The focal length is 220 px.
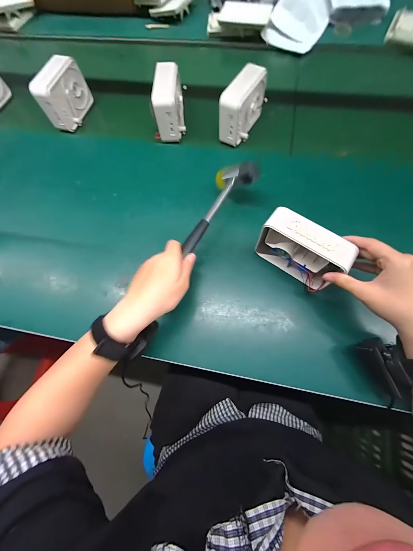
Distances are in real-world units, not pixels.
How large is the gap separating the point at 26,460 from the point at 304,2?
3.529 feet

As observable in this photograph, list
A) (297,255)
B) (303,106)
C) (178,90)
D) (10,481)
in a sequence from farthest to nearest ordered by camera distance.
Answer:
(303,106), (178,90), (297,255), (10,481)

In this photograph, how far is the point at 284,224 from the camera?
0.979ft

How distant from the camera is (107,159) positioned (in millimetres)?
474

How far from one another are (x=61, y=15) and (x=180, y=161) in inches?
28.42

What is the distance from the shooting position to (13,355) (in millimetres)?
998

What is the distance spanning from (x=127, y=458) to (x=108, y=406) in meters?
0.190

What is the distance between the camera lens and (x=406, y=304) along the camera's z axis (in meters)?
0.249

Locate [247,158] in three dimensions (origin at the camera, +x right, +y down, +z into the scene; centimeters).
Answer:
(9.2, -26.2, 48.7)

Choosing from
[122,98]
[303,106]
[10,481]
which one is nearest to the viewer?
[10,481]

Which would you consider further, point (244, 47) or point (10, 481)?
point (244, 47)

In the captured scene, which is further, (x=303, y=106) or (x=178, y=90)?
(x=303, y=106)

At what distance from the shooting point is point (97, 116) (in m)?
0.564

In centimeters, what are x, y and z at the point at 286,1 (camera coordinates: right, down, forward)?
(21.4, -73.3, 58.2)

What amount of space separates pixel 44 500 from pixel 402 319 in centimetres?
39.4

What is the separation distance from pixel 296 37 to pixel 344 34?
13.3 centimetres

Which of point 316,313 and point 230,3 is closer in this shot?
point 316,313

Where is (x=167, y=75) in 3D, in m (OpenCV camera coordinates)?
(-0.077, -0.397, 0.432)

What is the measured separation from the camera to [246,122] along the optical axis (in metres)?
0.467

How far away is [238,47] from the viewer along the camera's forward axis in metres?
0.626

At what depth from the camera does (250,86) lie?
1.345ft

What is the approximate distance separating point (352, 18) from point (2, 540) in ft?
3.692

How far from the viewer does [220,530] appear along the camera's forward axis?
0.474 ft
